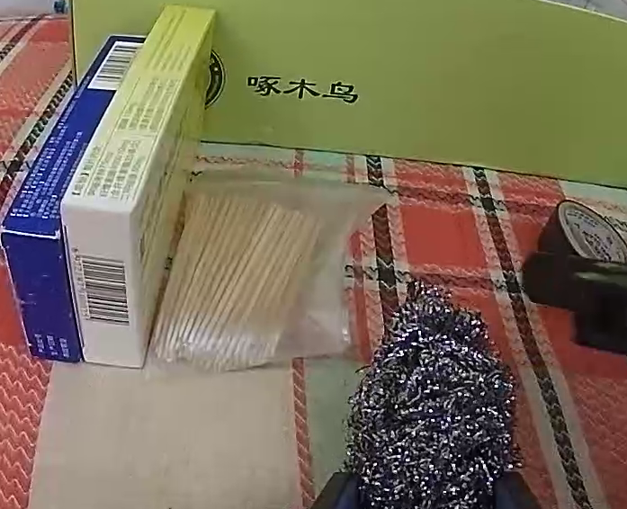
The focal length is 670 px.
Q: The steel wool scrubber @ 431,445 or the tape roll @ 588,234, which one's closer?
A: the steel wool scrubber
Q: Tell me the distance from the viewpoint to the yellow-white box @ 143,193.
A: roughly 16.9 centimeters
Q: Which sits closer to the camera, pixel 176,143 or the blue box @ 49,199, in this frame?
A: the blue box @ 49,199
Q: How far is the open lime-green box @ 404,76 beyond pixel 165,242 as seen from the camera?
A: roughly 4.9 centimeters
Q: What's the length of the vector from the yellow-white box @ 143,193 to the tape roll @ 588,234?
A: roughly 17.8 centimeters
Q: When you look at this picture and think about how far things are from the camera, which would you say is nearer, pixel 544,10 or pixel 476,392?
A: pixel 476,392
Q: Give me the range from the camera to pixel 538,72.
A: roughly 26.7 centimeters
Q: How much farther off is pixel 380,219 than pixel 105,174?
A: roughly 10.0 centimeters
